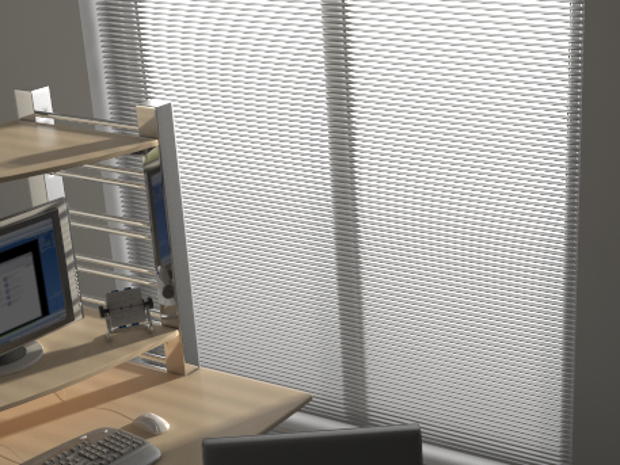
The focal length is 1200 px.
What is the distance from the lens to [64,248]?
11.7 ft

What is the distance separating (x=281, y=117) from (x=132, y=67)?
0.76 metres

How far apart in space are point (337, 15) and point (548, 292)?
3.84 ft

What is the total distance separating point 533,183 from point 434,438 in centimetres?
111

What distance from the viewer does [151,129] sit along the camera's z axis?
3.45 meters

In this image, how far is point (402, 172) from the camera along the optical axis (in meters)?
4.14

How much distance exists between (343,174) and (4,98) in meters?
1.55

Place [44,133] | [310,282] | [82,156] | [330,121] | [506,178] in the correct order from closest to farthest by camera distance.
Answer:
[82,156], [44,133], [506,178], [330,121], [310,282]

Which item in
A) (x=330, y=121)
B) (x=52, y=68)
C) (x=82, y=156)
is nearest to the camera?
(x=82, y=156)

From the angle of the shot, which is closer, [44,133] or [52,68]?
[44,133]

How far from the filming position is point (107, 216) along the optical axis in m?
3.71

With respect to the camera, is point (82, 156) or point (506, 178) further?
point (506, 178)

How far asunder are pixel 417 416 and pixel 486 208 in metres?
0.91

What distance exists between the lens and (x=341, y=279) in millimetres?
4433

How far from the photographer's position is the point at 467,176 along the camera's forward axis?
4000 millimetres

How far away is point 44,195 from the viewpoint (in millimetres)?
3787

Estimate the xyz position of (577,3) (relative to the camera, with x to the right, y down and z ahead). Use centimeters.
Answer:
(80, -69, 359)

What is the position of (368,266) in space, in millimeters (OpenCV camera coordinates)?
(212, 123, 4364)

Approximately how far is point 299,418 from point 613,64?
2023mm

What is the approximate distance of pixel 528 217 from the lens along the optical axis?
393cm

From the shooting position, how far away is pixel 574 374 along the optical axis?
12.9 feet

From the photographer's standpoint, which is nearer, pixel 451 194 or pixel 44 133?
pixel 44 133

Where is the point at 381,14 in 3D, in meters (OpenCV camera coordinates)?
(0.24, -0.72, 3.99)
